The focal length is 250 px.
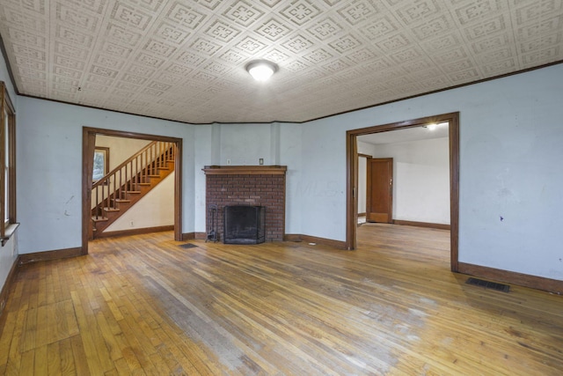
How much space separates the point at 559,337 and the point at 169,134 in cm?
600

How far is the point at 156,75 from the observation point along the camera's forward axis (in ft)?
10.4

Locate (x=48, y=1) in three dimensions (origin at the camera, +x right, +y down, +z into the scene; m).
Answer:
(-1.73, -1.38, 1.88)

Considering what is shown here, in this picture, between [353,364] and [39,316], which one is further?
[39,316]

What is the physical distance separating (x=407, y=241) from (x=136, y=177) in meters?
6.54

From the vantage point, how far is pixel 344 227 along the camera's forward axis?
15.6ft

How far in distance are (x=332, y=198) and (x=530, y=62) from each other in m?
3.18

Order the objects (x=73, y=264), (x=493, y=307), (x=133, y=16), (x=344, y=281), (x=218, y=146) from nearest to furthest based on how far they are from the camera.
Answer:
(x=133, y=16)
(x=493, y=307)
(x=344, y=281)
(x=73, y=264)
(x=218, y=146)

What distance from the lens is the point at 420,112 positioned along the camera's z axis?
3818mm

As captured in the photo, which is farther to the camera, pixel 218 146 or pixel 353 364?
pixel 218 146

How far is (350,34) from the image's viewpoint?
2.32 m

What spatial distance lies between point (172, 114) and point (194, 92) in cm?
141

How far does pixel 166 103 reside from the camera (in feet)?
13.8

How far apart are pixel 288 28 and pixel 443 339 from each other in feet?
9.30

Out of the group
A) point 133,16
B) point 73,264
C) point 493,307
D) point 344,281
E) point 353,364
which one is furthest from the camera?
point 73,264

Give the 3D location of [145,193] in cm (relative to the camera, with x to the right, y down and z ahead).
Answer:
(-341, 13, 636)

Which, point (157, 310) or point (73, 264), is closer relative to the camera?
point (157, 310)

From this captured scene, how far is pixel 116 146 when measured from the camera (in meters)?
7.45

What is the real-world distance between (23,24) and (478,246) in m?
5.35

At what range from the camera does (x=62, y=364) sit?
1653 millimetres

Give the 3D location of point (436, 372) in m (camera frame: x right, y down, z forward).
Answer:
(0.98, 1.16, 1.60)

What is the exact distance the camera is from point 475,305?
98.5 inches

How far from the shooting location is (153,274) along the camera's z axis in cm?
332
